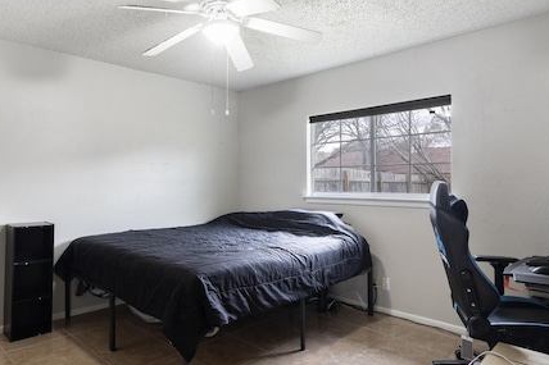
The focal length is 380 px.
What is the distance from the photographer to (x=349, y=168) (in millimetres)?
4054

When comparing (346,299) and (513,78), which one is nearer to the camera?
(513,78)

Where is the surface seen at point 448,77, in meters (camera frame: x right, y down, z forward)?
(1.43, -0.87, 3.26)

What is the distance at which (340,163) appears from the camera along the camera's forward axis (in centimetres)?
413

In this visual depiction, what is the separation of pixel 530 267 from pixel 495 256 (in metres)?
0.44

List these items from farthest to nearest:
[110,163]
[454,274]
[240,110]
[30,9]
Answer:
[240,110], [110,163], [30,9], [454,274]

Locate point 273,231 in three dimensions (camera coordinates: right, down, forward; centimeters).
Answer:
(-2, 49, 385)

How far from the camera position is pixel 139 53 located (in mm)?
3446

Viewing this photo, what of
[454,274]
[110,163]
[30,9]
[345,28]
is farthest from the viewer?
[110,163]

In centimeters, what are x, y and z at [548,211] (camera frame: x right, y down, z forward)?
(190, 21, 281)

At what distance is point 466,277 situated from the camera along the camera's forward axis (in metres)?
2.07

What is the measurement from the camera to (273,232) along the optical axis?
378 centimetres

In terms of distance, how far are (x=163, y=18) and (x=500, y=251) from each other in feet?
10.1

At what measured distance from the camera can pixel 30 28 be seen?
282 cm

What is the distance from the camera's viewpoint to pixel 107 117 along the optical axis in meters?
3.67

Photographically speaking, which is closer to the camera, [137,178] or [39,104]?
[39,104]

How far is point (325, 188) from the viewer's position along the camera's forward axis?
168 inches

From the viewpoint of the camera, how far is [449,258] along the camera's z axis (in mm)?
2111

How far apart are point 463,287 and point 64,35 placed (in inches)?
132

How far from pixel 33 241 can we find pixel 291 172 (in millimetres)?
2648

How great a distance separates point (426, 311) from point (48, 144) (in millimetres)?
3631

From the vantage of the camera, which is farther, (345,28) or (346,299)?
(346,299)

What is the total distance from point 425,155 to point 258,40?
181 centimetres
